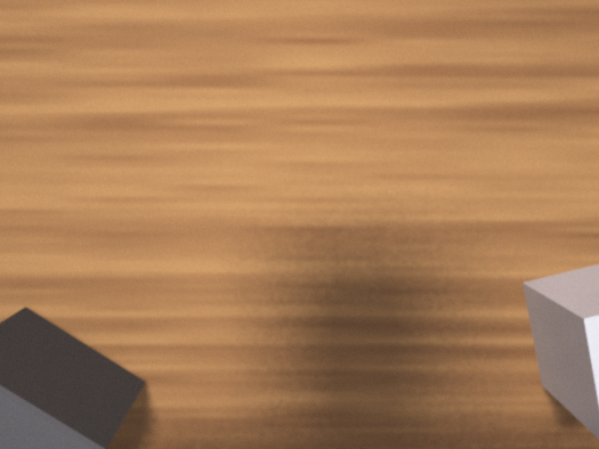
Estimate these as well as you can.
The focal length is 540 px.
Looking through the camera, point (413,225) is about thirteen centimetres away.
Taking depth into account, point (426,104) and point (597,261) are six centimetres apart.
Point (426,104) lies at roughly thirteen centimetres from the camera.
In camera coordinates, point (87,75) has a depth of thirteen centimetres.
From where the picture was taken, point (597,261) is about thirteen centimetres away.
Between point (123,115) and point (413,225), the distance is seven centimetres.
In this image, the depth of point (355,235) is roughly thirteen centimetres.
